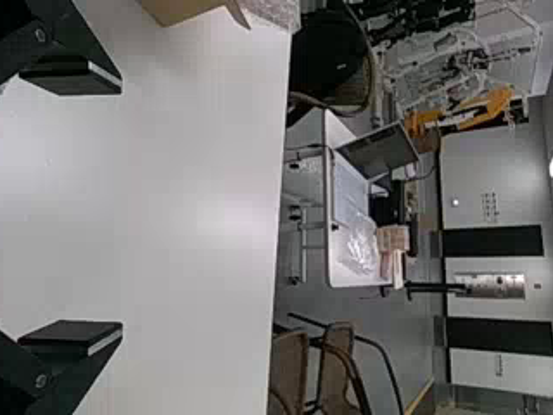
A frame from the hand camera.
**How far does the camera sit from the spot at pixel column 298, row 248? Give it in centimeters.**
Approximately 257.2 centimeters.

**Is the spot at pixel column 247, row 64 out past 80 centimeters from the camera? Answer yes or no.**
No.

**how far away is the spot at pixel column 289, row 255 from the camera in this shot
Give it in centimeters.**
Approximately 249.7 centimeters.

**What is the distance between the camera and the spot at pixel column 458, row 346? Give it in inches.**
Approximately 341.5 inches.

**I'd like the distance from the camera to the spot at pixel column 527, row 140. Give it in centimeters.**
Approximately 795.4 centimeters.

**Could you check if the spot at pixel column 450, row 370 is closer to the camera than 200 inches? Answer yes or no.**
No.

